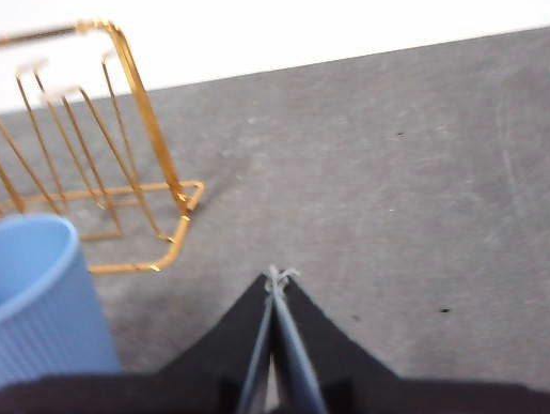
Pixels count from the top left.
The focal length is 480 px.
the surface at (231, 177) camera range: 47.8 cm
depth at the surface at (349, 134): 50.4 cm
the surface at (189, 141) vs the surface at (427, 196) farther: the surface at (189, 141)
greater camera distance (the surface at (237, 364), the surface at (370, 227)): the surface at (370, 227)
